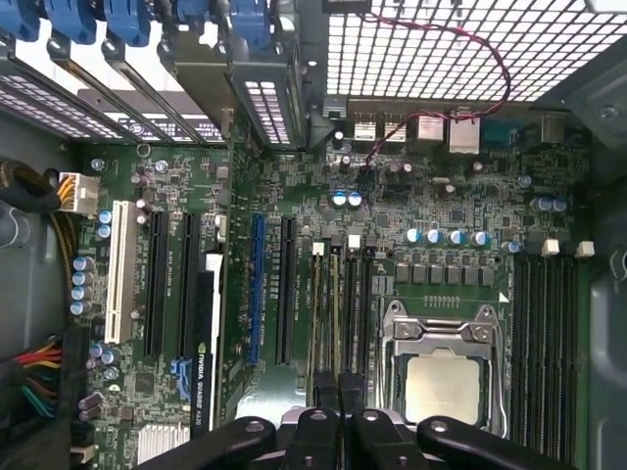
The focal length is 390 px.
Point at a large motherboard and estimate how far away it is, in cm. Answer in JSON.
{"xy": [247, 273], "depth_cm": 21.0}
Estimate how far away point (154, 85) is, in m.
0.16
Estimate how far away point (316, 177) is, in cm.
24.5
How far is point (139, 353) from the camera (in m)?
0.24
